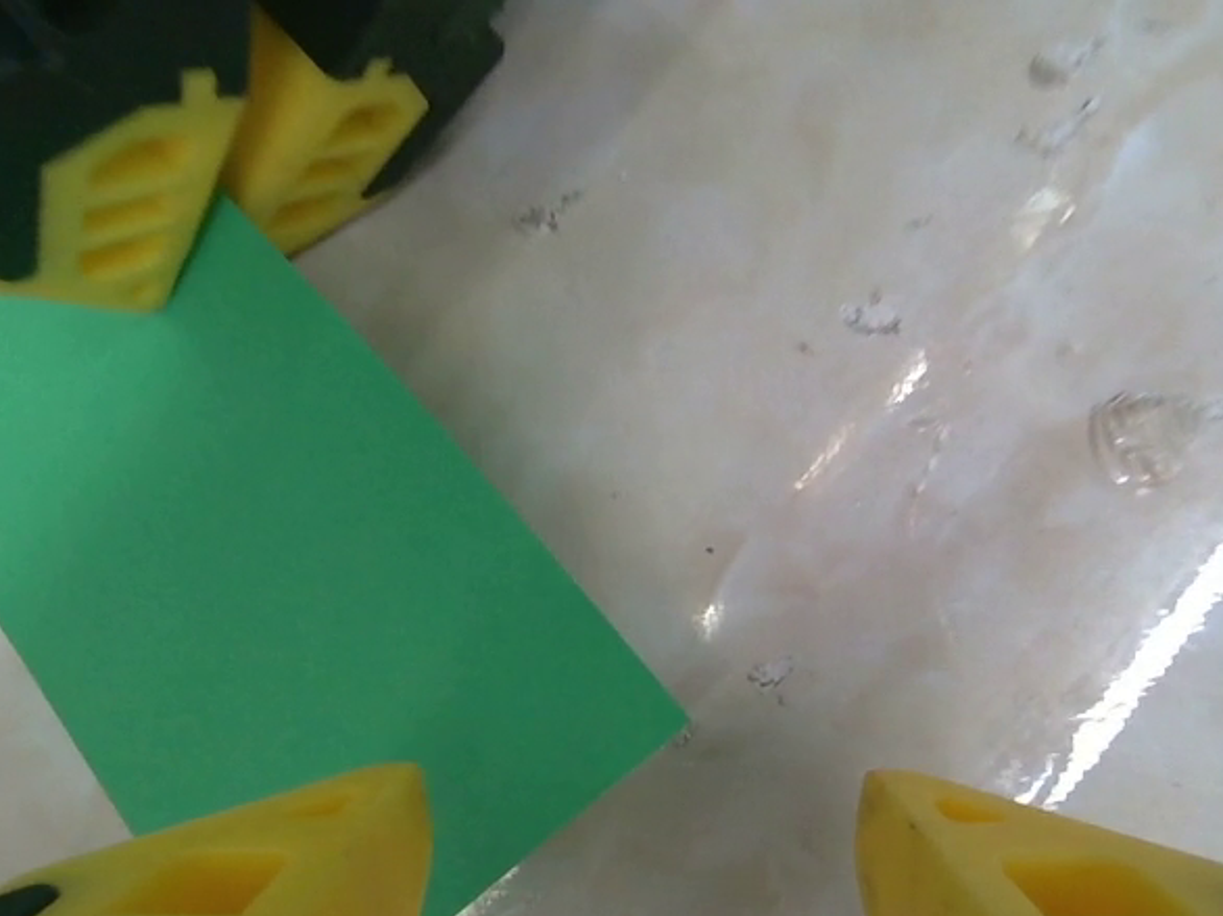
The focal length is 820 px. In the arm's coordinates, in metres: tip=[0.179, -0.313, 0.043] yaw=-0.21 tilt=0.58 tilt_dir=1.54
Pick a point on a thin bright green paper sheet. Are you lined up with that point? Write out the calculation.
Thin bright green paper sheet: at (259, 583)
Where the gripper would land: (666, 758)
Gap right in the picture ≈ -0.058 m
Gap up in the picture ≈ 0.026 m
Picture right, in the arm's axes = (cos(yaw), sin(yaw)) = (cos(-0.21), sin(-0.21)) = (0.978, -0.208)
Picture up, in the arm's axes = (-sin(yaw), cos(yaw)) = (0.208, 0.978)
Move = gap right * picture right + gap up * picture up = -0.058 * (0.978, -0.208) + 0.026 * (0.208, 0.978) = (-0.051, 0.037) m
New position = tip + move = (0.179, -0.313) + (-0.051, 0.037) = (0.128, -0.276) m
Length of the move = sqrt((-0.051)^2 + 0.037^2) = 0.063 m
Lined up (within 0.02 m)? 0.063 >= 0.02, so no
